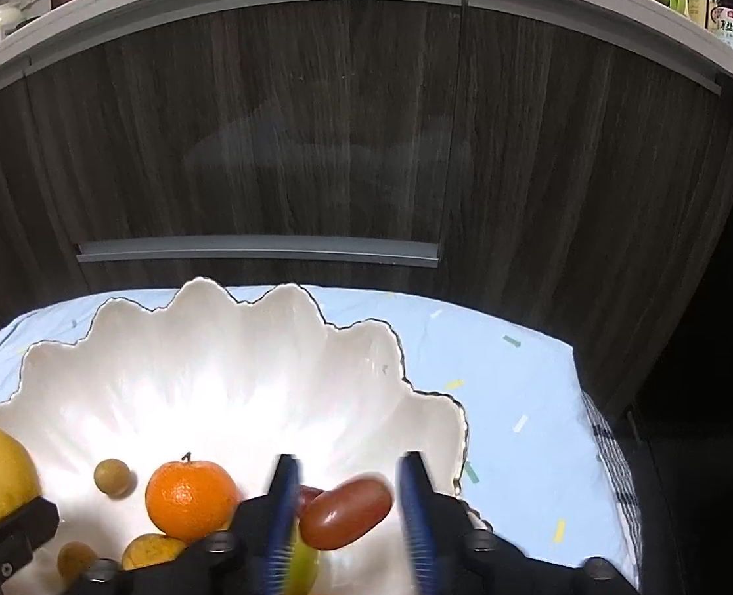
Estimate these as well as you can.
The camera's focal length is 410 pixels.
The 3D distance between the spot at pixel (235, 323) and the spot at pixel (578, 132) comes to 433mm.
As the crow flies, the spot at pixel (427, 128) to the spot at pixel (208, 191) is 287mm.
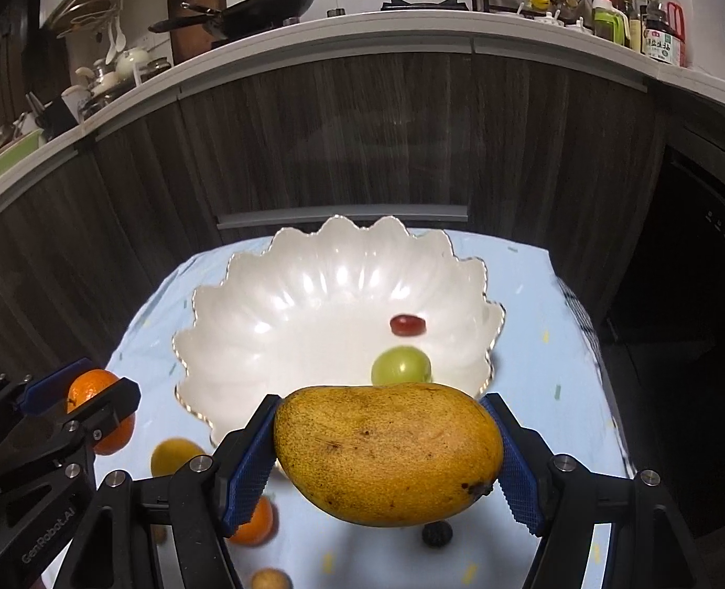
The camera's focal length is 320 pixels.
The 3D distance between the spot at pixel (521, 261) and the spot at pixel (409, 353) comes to 225mm.
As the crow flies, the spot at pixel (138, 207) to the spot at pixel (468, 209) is 851mm.
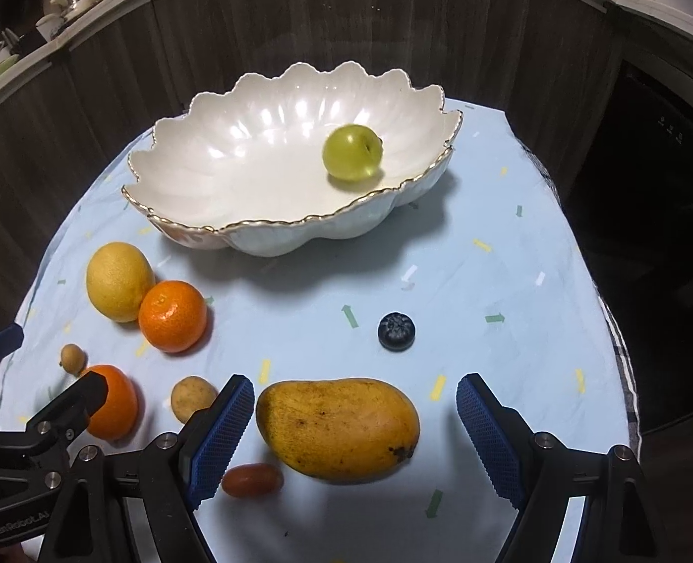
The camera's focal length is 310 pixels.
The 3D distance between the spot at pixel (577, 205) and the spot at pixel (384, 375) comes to 733mm.
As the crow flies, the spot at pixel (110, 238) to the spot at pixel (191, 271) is 128mm.
